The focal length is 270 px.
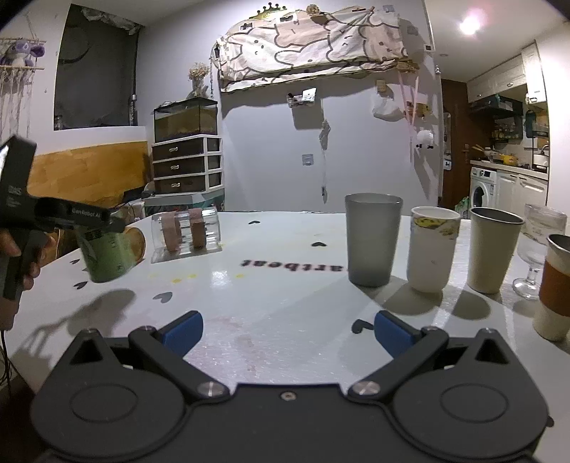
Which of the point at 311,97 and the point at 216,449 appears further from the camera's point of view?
the point at 311,97

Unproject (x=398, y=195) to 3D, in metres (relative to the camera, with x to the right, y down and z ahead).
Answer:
(0.526, -0.254, 1.209)

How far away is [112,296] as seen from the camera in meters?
0.325

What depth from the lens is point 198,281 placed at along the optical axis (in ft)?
1.220

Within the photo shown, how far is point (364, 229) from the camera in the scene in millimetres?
310

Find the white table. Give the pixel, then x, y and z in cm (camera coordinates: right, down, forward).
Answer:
(271, 285), at (-2.7, 5.2, 35.6)

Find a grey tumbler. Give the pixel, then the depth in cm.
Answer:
(372, 239), 31.2 cm

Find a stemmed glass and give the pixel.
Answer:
(538, 249)

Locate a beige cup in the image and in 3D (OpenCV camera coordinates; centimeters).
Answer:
[493,249], at (25.3, 0.3, 26.0)

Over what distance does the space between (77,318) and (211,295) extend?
0.201 m

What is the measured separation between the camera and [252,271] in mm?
398

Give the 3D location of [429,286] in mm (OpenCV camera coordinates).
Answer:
(174, 49, 299)

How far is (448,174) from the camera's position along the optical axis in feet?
9.298

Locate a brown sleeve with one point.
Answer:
[556, 285]

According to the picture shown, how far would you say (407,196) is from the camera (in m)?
1.198

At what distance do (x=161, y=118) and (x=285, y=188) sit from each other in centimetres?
78.8

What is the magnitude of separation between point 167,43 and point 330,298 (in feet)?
5.910

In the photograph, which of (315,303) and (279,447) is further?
(315,303)

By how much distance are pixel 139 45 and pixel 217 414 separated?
210.1 cm

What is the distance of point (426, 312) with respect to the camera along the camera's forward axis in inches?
10.61

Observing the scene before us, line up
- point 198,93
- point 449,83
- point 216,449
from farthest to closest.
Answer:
point 449,83, point 198,93, point 216,449

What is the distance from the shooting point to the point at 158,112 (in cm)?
116.5

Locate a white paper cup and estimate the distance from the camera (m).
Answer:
(431, 249), 0.280 m
